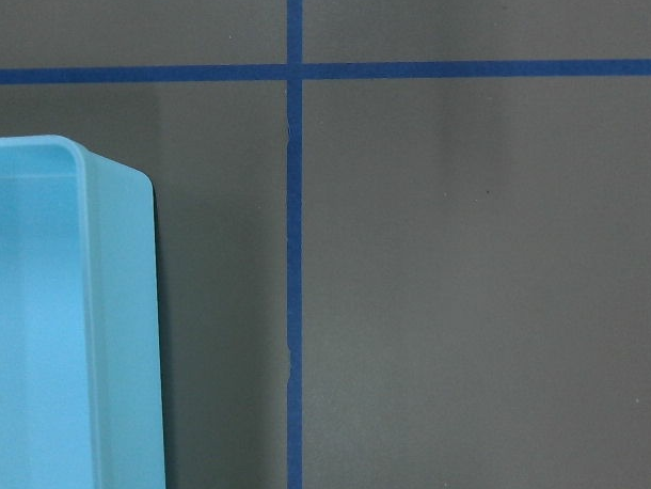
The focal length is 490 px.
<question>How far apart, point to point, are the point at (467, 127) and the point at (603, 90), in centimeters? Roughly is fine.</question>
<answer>9 centimeters.</answer>
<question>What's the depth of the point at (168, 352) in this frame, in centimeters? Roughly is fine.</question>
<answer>34 centimeters.</answer>
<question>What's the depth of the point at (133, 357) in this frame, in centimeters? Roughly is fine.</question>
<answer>29 centimeters.</answer>
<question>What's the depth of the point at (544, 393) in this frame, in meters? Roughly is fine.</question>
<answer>0.34 meters.</answer>
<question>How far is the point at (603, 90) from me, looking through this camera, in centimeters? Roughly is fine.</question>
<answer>32 centimeters.</answer>
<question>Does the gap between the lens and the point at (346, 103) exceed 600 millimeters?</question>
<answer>No.</answer>
